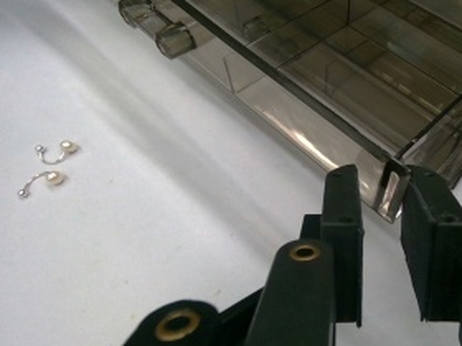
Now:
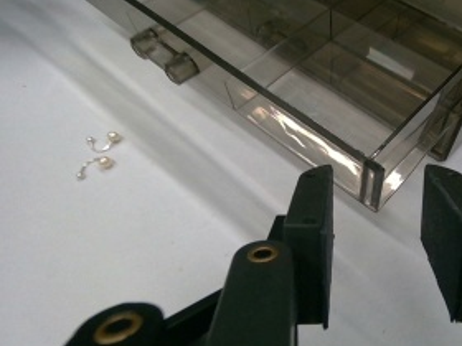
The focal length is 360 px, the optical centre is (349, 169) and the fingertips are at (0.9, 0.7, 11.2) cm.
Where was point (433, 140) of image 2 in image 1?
[439, 166]
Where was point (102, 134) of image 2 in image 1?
[55, 142]
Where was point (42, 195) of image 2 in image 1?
out of view
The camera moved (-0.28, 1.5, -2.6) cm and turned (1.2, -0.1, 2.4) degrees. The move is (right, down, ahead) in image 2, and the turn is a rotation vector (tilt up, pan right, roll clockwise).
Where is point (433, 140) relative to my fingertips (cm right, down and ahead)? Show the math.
Match in image 1: (439, 166)
Lens distortion: small
Corrected for the turn = (439, 166) rotated by (-1.2, 0.1, -2.4) degrees = (440, 170)
Shift in y = 170 - 140 = 30 px
Pixels from centre = 170 - 169 = 1 px
Depth = (focal length × move down - pixels from centre × move ahead) / shift = (360 × 1.5 - 1 × (-2.6)) / 30 = (540 - (-2.6)) / 30 = 542.6 / 30 = 18.1 cm
Right of the camera = (x - centre x) × depth / focal length = (433 - 349) × 18.1 / 360 = 4.2 cm
Down from the camera = (y - centre y) × depth / focal length = (140 - 169) × 18.1 / 360 = -1.5 cm
Offset = (right, down, depth) - fingertips = (4.2, -1.5, 18.1) - (0.9, 0.7, 11.2) = (3.3, -2.2, 6.9) cm
If I closed now, would that point be between the fingertips? no
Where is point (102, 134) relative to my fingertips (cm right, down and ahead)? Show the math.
Match in image 1: (55, 142)
Lens distortion: small
Corrected for the turn = (55, 142) rotated by (-1.2, 0.1, -2.4) degrees = (56, 162)
Shift in x = 56 - 102 = -46 px
Pixels from centre = 56 - 349 = -293 px
Depth = (focal length × move right - pixels from centre × move ahead) / shift = (360 × (-0.28) - (-293) × (-2.6)) / (-46) = (-100.8 - 761.8) / (-46) = -862.6 / (-46) = 18.8 cm
Right of the camera = (x - centre x) × depth / focal length = (102 - 349) × 18.8 / 360 = -12.9 cm
Down from the camera = (y - centre y) × depth / focal length = (134 - 169) × 18.8 / 360 = -1.8 cm
Offset = (right, down, depth) - fingertips = (-12.9, -1.8, 18.8) - (0.9, 0.7, 11.2) = (-13.8, -2.5, 7.6) cm
If I closed now, would that point be between the fingertips? no
